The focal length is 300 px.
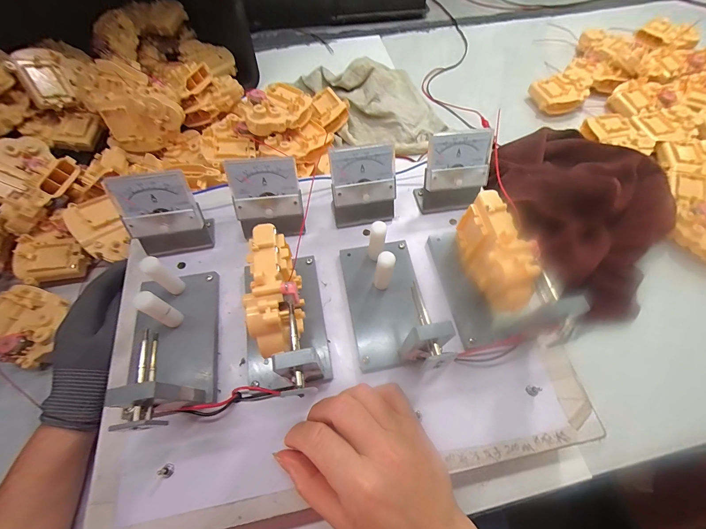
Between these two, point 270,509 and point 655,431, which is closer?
point 270,509

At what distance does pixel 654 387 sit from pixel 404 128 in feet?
1.473

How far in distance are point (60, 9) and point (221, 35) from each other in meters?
0.261

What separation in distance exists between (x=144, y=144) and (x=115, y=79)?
90 millimetres

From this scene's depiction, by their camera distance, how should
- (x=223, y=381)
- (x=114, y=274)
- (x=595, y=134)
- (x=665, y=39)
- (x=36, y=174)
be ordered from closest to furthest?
(x=223, y=381) → (x=114, y=274) → (x=36, y=174) → (x=595, y=134) → (x=665, y=39)

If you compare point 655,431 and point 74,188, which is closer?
point 655,431

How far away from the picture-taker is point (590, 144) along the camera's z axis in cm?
44.9

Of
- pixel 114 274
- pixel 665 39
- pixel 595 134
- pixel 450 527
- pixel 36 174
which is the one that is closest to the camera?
pixel 450 527

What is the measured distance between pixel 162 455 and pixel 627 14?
3.765 feet

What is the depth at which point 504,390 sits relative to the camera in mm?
258

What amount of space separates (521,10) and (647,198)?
0.583 meters

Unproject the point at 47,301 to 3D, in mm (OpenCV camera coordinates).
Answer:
(-325, 40, 324)

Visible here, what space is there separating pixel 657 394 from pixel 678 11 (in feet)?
2.914

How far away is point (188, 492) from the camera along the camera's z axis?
221 millimetres

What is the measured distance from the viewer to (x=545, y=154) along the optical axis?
436 mm

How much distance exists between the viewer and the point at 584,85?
0.522m

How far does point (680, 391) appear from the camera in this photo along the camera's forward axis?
32.3 centimetres

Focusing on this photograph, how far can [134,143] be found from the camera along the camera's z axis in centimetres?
40.8

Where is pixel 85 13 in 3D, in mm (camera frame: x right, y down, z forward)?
(-515, -484, 585)

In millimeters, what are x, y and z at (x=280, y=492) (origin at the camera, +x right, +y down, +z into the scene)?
(-53, 166, 222)

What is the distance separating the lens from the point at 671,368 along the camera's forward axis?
333 millimetres

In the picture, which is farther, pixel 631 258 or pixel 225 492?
pixel 631 258

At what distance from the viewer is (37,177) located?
36.1cm
